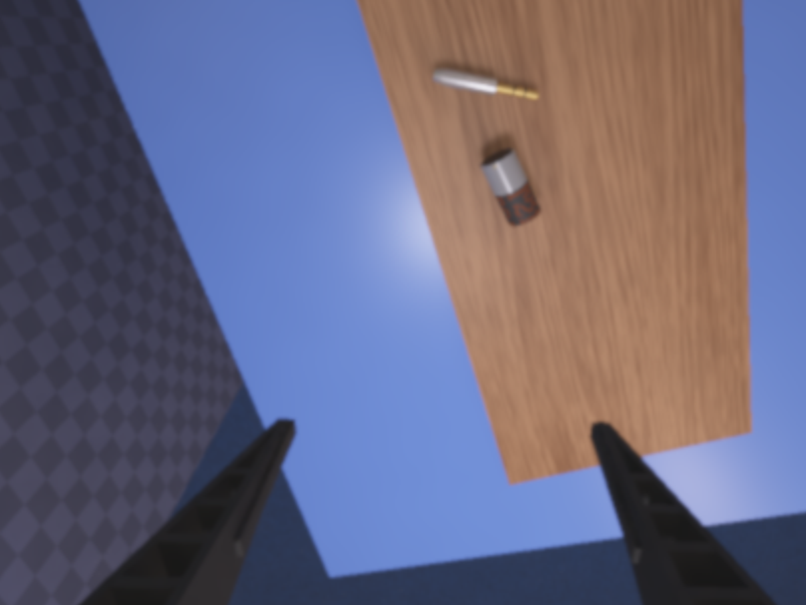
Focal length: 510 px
**Question:** Along the viewing direction, how far away is the plug near [479, 82]? No need to be exact. Reply in plain English.
**Answer:** I'd estimate 0.34 m.

**Question:** Along the viewing direction, how far away is the battery near [511, 186]? No need to be exact. Reply in plain English.
**Answer:** I'd estimate 0.35 m.

**Question:** Along the viewing direction, how far away is point [338, 194]? No need to be exact. Reply in plain English.
**Answer:** I'd estimate 0.38 m.

**Question:** Along the viewing direction, how far away is point [302, 42]? No need to be exact. Reply in plain English.
**Answer:** I'd estimate 0.34 m.

**Question:** How do I reposition the tool tip sideways and up or down so it's aimed at the battery near [511, 186]? No need to be exact. Reply in plain English.
**Answer:** Shift it 0.04 m to the right and 0.01 m up.

**Question:** In the picture from the camera on the wrist, what's the up/down difference between the plug near [479, 82] and the gripper's direction line? No need to be exact. Reply in plain English.
**Answer:** Looks like 0.07 m up.

**Question:** Is it an upward or downward move in the gripper's image to point at point [302, 42]? Reply in plain English.
**Answer:** It has to go up to point at point [302, 42].

